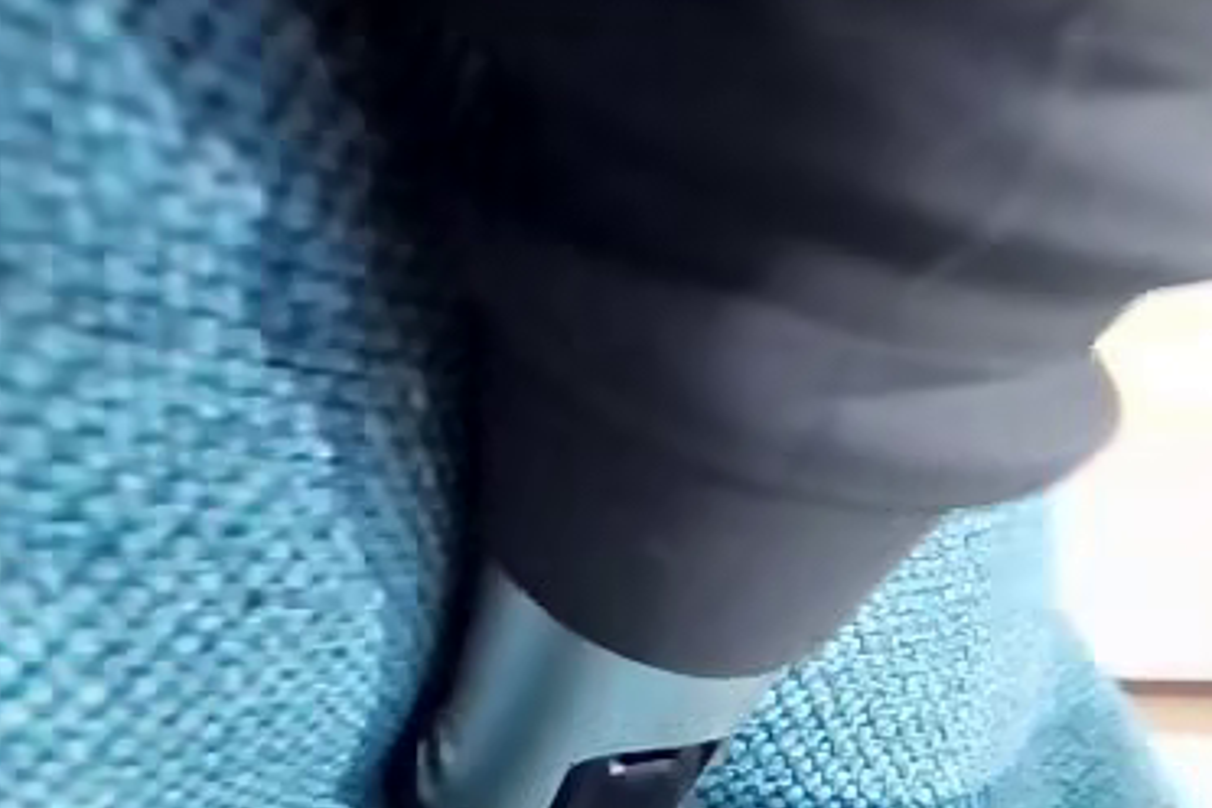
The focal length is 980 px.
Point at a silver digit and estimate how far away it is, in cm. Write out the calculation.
Location: (548, 747)
Opposite edges: (448, 695), (694, 781)
Size in the image = sqrt((694 - 448)**2 + (781 - 695)**2) = 261 px
Physical size ~ 2.2 cm
Depth = focal length * physical size / size in the image = 980 * 2.2 / 261 = 8.3 cm
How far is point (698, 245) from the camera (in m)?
0.068
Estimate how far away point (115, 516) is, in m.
0.073
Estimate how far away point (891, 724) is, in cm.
9.3
